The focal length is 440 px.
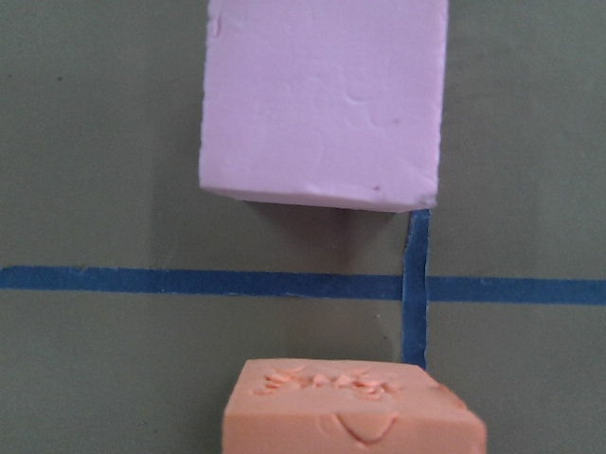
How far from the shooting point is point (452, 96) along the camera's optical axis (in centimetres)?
16.7

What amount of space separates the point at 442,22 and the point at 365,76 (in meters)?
0.023

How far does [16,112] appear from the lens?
0.172 m

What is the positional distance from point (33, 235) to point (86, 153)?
38 millimetres

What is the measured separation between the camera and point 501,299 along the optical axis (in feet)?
0.546

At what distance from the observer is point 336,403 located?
11.2 centimetres

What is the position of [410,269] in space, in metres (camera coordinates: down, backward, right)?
(0.015, -0.167, 0.041)

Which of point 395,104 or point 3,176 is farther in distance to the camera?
point 3,176

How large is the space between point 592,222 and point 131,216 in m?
0.176

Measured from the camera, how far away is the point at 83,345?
17.2cm

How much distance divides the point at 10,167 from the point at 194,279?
8.5 centimetres

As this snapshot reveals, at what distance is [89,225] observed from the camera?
0.172m

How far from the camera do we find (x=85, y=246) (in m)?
0.172

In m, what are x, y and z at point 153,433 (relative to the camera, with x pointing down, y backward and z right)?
(0.080, -0.171, -0.058)

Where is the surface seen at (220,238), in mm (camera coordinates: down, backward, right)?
(4, -170, -32)

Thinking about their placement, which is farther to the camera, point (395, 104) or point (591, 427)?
point (591, 427)

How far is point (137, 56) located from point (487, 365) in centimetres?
17.9

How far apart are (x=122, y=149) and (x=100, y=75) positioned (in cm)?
3.0

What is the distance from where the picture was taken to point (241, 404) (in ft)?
0.355

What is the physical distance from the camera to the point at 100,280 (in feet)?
0.563

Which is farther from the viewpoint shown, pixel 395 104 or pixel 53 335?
pixel 53 335
